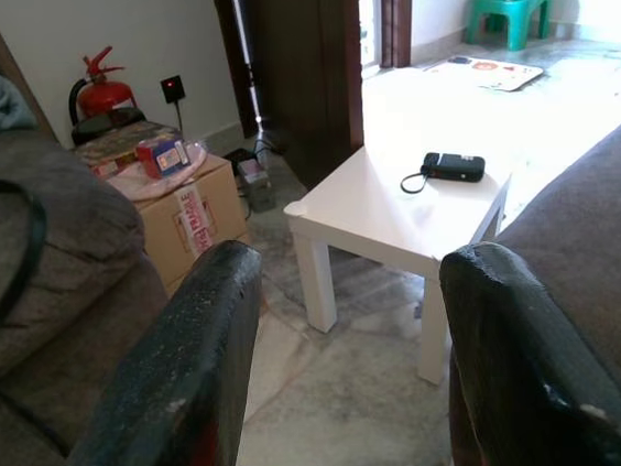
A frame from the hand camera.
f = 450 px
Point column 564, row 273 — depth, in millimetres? The depth is 358 mm.
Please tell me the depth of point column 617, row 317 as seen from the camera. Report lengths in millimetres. Roughly 327 mm from the viewpoint.
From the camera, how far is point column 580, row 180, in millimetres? Point column 580, row 180 sits about 463 mm away.
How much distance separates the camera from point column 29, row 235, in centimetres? About 49.5 cm from the camera.
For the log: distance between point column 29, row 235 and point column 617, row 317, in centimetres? Somewhere around 57.3 cm.
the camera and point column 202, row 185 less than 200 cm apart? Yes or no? Yes
